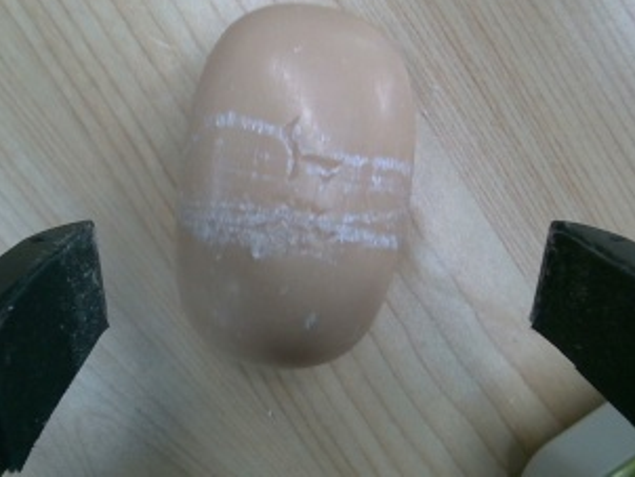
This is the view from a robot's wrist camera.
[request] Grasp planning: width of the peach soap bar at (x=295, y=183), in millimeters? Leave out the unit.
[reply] 55
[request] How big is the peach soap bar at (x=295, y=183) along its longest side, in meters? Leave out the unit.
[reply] 0.089
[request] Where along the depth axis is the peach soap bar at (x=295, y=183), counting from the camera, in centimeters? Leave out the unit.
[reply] 10.3
